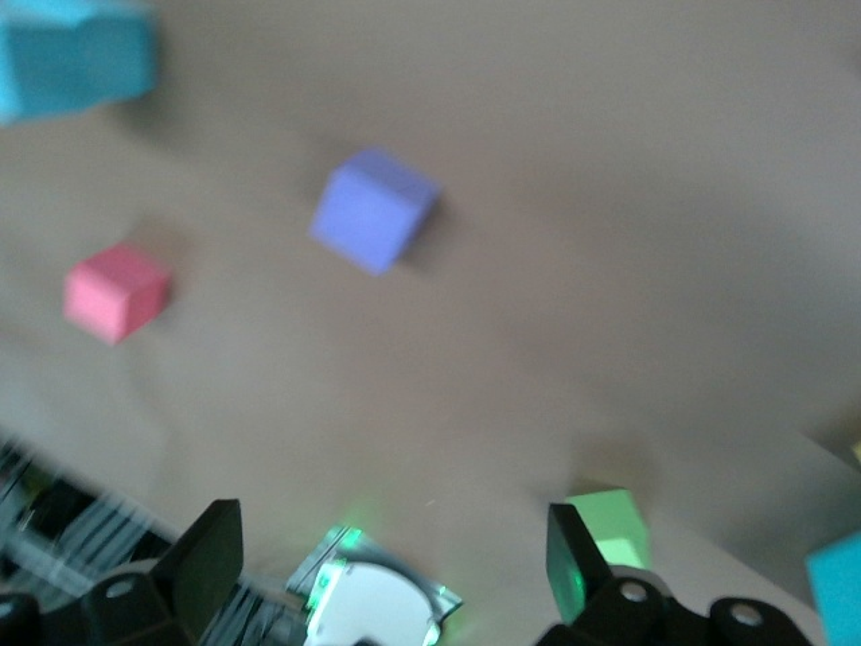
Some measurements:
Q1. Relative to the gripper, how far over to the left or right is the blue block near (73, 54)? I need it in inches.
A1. Should be 9.6 in left.

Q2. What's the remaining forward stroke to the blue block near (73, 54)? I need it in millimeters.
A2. I'd say 233 mm.

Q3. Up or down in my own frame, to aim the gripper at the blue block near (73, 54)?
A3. It's up in the gripper's frame.

